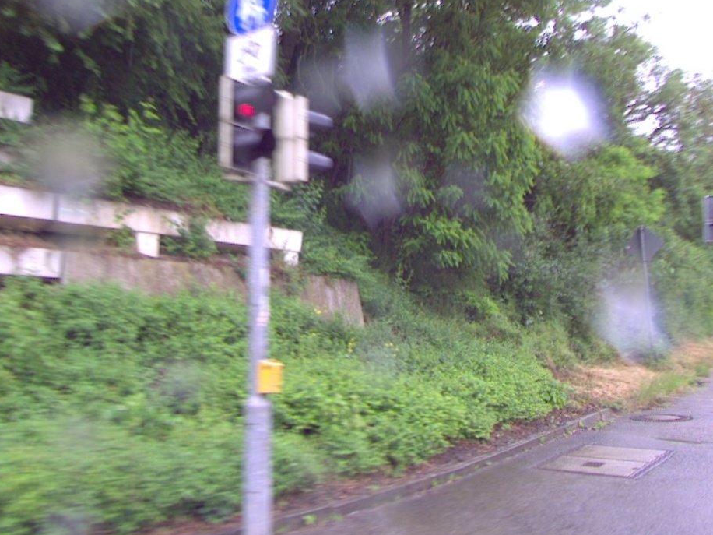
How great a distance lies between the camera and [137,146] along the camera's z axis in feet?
28.8

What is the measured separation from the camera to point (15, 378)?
5.92 m

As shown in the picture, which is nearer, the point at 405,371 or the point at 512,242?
the point at 405,371

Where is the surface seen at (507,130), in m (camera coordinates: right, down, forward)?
(2.30, -2.05, 12.52)

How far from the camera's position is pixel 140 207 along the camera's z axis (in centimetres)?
845

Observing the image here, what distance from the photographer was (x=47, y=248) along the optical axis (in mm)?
7370

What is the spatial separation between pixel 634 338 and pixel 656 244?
424 cm

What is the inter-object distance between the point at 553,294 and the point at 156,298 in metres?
9.02

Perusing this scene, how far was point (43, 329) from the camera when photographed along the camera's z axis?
6.62m

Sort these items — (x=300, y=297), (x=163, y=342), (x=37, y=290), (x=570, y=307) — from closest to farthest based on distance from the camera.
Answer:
(x=37, y=290), (x=163, y=342), (x=300, y=297), (x=570, y=307)

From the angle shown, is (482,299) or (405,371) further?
(482,299)

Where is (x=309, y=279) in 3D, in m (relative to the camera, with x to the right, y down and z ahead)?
(-0.63, 0.17, 10.29)

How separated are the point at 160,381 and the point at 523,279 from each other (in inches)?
373

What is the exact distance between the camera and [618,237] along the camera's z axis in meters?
19.8

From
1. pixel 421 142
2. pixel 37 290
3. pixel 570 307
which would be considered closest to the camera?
pixel 37 290

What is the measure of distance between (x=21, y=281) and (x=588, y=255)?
14.6m

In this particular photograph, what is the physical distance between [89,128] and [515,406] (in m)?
5.96

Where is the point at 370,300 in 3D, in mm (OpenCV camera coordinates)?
(181, 480, 11838)

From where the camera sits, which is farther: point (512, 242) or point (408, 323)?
point (512, 242)

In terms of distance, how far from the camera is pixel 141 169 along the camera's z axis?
8.45m

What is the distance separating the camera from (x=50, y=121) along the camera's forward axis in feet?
31.6

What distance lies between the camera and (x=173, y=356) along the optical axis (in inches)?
295

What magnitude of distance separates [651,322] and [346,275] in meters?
10.0
